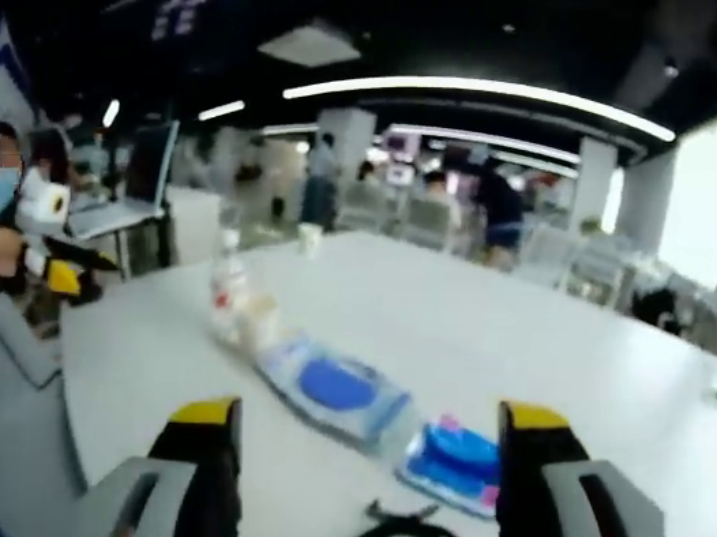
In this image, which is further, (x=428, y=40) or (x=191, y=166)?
(x=191, y=166)

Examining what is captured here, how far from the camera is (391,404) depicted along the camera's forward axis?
32.7 cm

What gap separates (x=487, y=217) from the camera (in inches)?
97.22

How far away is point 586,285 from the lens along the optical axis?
7.742ft

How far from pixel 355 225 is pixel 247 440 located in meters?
2.898

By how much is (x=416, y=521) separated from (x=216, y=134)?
553.7cm

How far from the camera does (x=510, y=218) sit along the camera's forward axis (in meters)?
2.345

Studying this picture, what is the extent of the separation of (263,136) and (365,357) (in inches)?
223.55

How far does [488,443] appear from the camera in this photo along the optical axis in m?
0.275

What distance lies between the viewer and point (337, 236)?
115.5cm

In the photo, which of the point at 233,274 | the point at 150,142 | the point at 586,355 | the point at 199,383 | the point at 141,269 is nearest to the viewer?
the point at 199,383

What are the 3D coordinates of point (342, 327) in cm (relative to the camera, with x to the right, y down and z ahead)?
(-2.9, 10.8, 52.1)

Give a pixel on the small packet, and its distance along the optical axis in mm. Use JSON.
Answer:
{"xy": [461, 454], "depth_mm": 246}

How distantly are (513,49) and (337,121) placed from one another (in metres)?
4.127

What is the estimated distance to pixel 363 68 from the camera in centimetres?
362.7

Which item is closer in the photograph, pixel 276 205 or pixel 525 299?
pixel 525 299

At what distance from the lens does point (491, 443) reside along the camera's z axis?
27.4 cm

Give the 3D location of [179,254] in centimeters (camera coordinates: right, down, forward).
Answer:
(-131.4, -11.2, 183.0)
